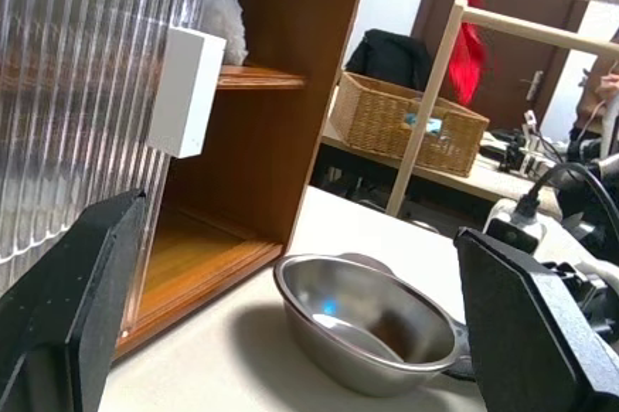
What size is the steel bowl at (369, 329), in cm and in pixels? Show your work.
Physical size ~ 13.7 cm
Opposite edges: (276, 263), (433, 375)
Apparent size = sqrt((433 - 276)**2 + (375 - 263)**2) = 193 px
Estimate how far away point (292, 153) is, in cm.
50.7
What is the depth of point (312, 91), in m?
0.483
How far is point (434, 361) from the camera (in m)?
0.388
